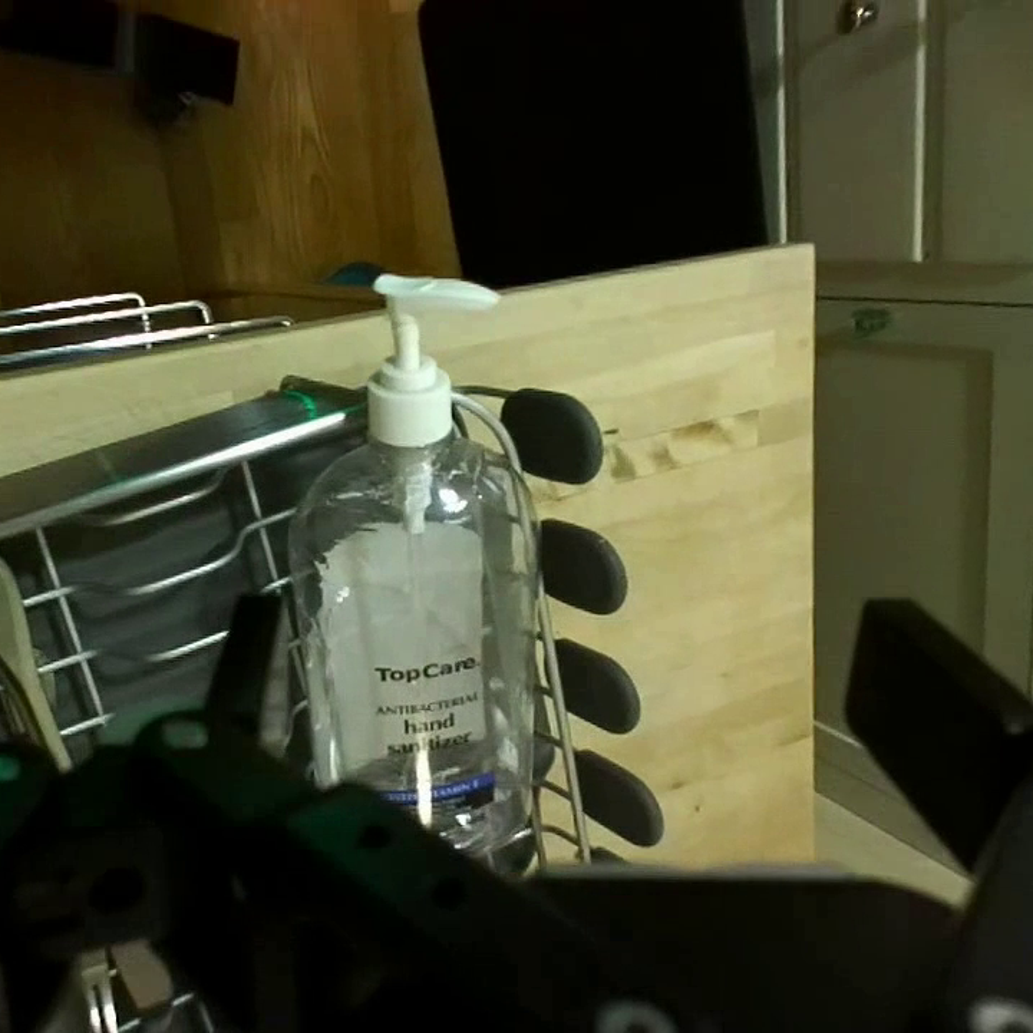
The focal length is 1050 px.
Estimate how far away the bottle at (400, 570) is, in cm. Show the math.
Real size ≈ 9.4 cm
Edge pixels: (292, 573), (534, 567)
Size in pixels = √((534 − 292)² + (573 − 567)²) = 242 px
Depth = focal length × real size / size in pixels = 1050 × 9.4 / 242 = 40.8 cm
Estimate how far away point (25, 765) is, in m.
0.108
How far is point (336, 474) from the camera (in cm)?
39.5
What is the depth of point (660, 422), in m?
0.595
